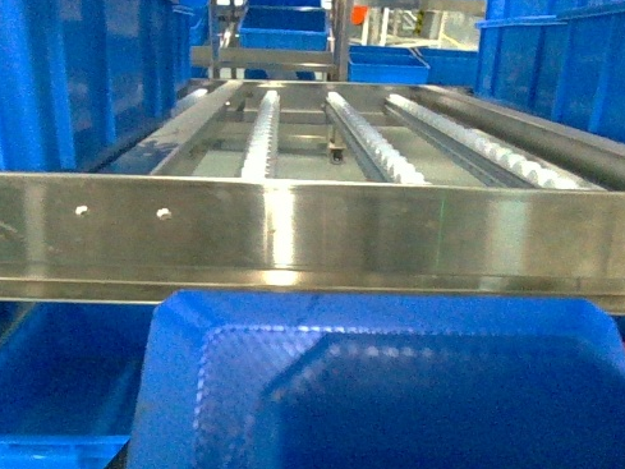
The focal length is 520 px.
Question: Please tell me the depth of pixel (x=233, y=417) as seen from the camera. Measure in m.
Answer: roughly 0.063 m

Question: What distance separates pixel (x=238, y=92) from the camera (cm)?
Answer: roughly 104.9 cm

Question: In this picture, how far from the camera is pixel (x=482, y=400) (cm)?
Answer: roughly 6.3 cm

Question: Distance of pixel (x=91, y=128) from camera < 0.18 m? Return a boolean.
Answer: false

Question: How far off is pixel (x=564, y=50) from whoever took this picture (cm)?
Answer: roughly 75.8 cm

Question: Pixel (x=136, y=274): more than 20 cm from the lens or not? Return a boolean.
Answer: true

